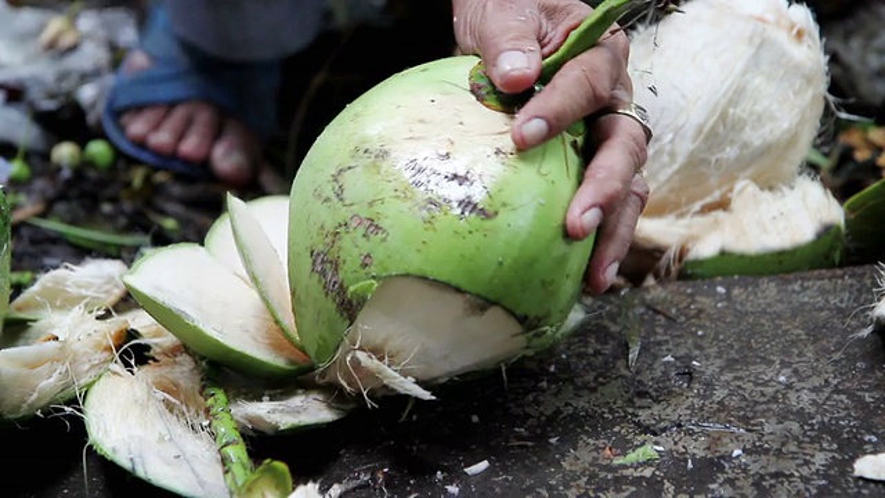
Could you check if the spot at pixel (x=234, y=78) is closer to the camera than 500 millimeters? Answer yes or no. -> No
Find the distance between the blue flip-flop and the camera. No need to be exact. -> 1116 millimeters
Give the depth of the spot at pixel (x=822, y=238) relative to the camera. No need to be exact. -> 749 millimeters
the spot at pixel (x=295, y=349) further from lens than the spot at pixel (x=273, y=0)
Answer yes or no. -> No
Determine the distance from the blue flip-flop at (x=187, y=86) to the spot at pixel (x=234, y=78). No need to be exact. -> 37 millimeters
